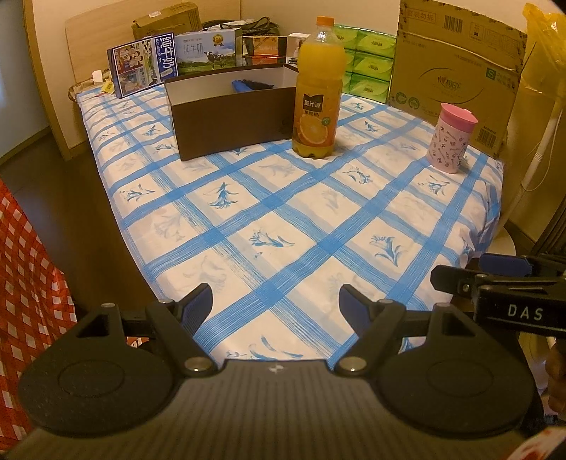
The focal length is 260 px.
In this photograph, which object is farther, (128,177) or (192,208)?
(128,177)

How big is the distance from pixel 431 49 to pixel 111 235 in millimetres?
1387

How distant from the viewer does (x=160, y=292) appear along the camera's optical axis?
11.48 inches

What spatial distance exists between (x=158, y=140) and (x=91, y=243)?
0.756 meters

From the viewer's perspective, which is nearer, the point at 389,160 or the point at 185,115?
the point at 185,115

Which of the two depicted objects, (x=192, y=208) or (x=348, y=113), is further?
(x=348, y=113)

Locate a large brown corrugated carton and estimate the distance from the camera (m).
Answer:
(456, 71), 0.514 m

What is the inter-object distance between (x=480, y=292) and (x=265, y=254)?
260 mm

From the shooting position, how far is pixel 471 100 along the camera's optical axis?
52.9 cm

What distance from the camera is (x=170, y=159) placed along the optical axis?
0.492 m

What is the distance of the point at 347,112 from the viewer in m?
0.684

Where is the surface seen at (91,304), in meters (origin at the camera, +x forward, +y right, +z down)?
(0.767, -0.682, 0.294)

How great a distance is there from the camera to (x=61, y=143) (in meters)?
1.343

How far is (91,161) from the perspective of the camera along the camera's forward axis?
4.713 feet

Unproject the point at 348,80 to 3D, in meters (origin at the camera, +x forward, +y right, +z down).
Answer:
(0.781, 0.246, -0.491)

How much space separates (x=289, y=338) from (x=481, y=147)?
75.2cm

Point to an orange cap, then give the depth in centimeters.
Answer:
(325,21), 34.0 centimeters

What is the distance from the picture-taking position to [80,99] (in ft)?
2.999

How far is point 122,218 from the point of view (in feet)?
1.241
